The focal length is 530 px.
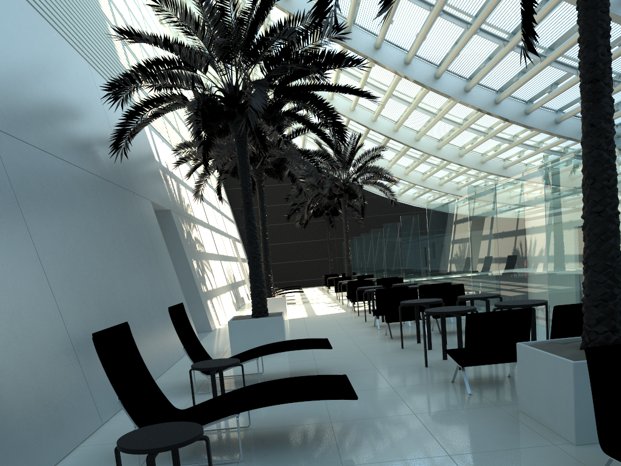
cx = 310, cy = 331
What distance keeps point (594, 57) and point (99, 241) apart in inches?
246

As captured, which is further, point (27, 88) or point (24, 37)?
point (24, 37)

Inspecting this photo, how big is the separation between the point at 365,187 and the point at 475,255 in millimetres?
25219

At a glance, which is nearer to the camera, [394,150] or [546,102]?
[546,102]

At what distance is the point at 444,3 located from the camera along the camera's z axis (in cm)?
1172

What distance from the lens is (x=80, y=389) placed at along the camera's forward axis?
549cm

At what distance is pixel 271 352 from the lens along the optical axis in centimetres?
689

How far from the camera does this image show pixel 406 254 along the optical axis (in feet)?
49.6

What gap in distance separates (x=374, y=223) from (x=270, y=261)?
20.0 meters

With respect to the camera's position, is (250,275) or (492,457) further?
(250,275)

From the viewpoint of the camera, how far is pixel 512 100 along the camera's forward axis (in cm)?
1546

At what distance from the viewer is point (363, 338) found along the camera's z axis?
405 inches

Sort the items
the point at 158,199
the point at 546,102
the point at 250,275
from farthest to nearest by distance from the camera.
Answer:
the point at 546,102, the point at 158,199, the point at 250,275

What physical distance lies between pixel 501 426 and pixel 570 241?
328cm

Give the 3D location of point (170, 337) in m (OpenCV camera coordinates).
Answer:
(-2.55, 0.11, 9.63)

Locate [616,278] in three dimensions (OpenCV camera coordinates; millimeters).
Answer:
(2497, -429, 4315)

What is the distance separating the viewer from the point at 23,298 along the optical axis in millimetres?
4956

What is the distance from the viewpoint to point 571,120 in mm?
15593

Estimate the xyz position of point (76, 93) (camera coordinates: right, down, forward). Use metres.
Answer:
(-3.83, -3.89, 8.66)

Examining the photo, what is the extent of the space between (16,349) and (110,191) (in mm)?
4981

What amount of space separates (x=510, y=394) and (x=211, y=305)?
35.5 ft

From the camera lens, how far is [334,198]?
23.5m

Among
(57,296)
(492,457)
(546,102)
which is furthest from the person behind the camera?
(546,102)
